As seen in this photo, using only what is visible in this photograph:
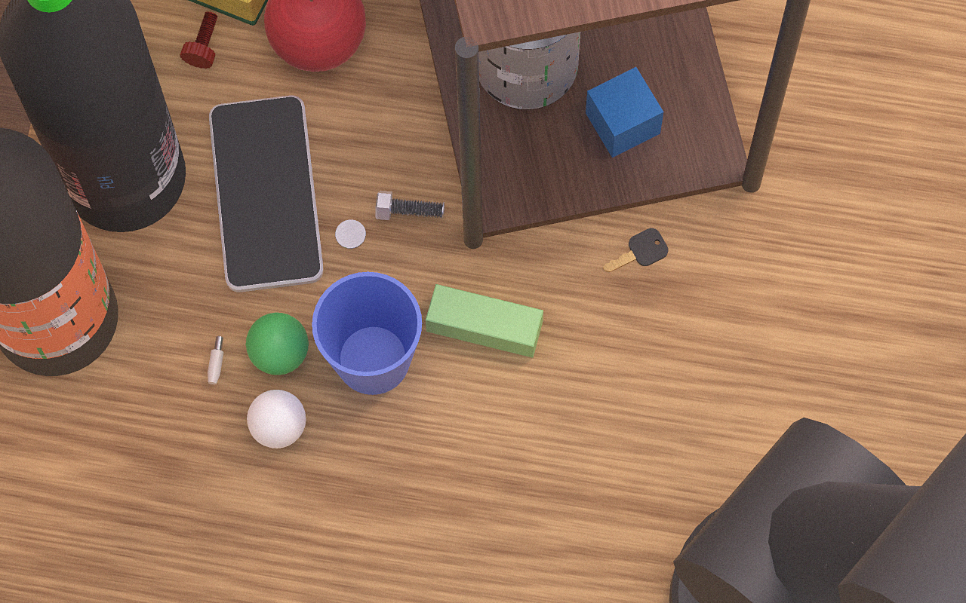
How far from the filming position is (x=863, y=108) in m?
1.74

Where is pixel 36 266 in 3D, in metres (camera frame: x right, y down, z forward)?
(-0.274, -0.022, 1.489)

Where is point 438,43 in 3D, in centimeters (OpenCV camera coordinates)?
(-3.2, -18.6, 174.6)

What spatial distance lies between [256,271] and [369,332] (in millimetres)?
90

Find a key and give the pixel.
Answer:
(641, 250)

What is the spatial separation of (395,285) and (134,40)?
0.807 feet

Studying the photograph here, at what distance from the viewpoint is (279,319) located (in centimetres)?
164.7

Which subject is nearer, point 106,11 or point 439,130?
point 106,11

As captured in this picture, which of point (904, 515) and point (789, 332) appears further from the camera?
point (789, 332)

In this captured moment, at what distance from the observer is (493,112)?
5.668 feet

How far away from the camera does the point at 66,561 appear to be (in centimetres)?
163.4

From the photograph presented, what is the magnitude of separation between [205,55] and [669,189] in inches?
13.53

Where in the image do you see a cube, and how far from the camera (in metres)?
(624,111), 1.685 metres

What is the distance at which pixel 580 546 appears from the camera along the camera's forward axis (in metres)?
1.64

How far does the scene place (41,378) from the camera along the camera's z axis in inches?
65.99

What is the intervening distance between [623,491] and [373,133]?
12.42 inches

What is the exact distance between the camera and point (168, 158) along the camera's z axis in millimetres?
1656

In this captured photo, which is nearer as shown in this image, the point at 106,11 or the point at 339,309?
the point at 106,11

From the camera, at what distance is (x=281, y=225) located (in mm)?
1702
